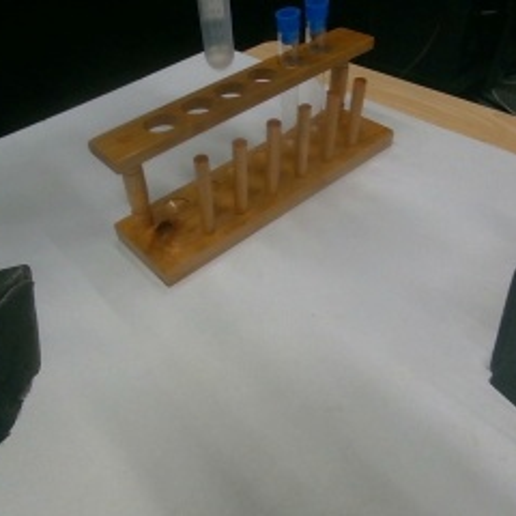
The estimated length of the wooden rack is 0.193 m.
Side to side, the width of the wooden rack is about 0.105 m.
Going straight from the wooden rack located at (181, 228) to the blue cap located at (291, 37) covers 0.154 m.
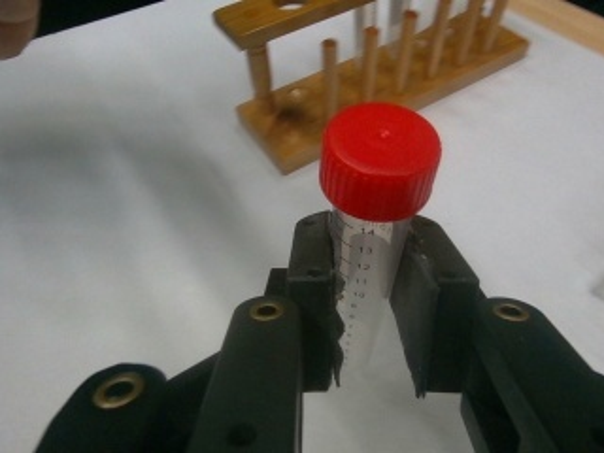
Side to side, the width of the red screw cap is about 0.017 m.
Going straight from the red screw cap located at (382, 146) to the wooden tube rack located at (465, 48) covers 0.287 m.
